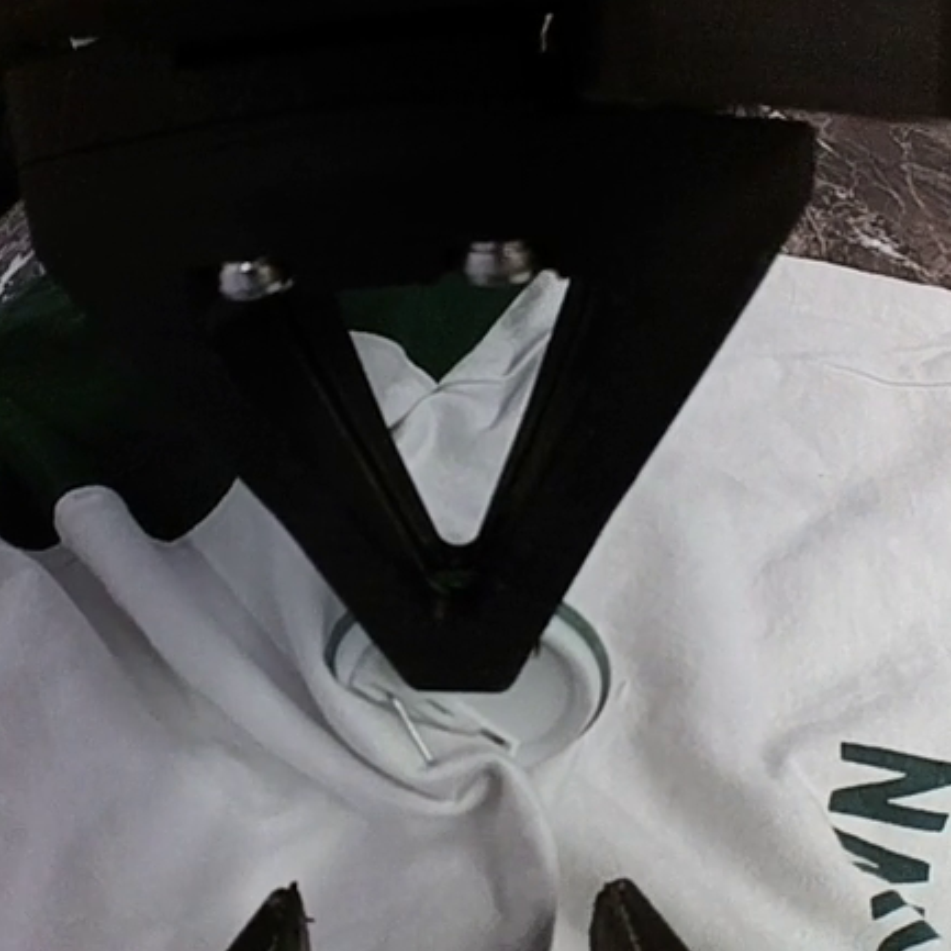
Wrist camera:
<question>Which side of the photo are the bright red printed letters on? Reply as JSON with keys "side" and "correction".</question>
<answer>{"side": "right", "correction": "The printed letters are dark green, not bright red."}</answer>
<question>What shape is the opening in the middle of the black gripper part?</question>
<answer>The opening is roughly a triangle pointing downward.</answer>
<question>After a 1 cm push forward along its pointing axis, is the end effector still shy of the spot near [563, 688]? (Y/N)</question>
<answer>Y</answer>
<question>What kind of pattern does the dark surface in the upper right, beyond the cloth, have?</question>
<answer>It has a marbled pattern of pale, irregular veins.</answer>
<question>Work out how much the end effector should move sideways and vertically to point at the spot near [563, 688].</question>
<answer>Right 2 cm, up 2 cm</answer>
